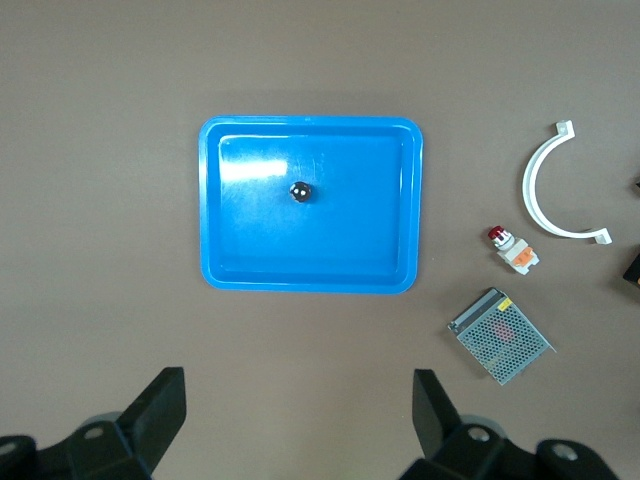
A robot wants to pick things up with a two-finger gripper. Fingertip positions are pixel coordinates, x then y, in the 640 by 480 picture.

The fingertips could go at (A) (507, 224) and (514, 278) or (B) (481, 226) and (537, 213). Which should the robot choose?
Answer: A

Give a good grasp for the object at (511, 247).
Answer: [[494, 261], [522, 234]]

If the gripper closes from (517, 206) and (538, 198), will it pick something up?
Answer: Yes

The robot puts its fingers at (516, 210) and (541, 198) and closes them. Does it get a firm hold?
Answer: Yes

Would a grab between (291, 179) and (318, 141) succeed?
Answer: No

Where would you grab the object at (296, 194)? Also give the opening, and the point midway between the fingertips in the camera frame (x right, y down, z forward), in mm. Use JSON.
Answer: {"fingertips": [[300, 208], [304, 175]], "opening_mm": 50, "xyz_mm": [-32, -80, 592]}

